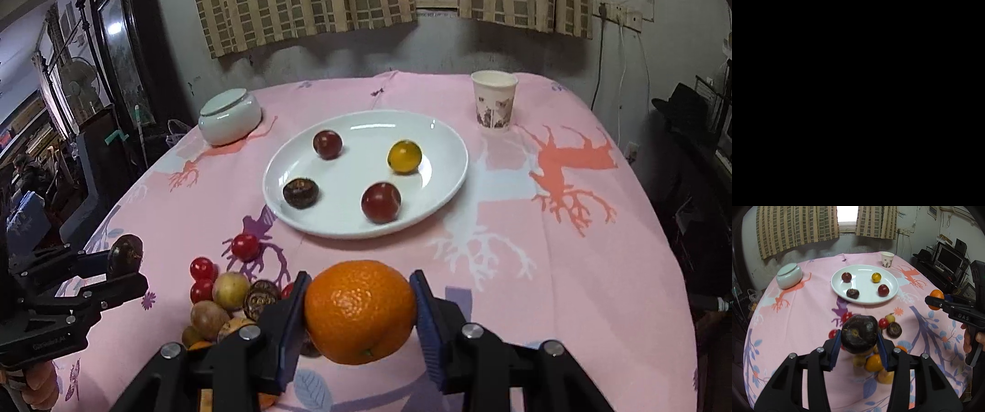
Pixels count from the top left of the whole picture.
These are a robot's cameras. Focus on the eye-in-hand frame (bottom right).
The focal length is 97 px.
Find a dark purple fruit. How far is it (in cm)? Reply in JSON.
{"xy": [859, 333], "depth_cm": 10.1}
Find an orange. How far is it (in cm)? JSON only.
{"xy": [937, 293], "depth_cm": 14.8}
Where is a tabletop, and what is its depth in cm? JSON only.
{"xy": [798, 320], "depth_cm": 25.2}
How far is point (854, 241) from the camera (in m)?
0.91
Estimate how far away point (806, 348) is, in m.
0.20
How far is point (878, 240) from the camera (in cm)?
94.4
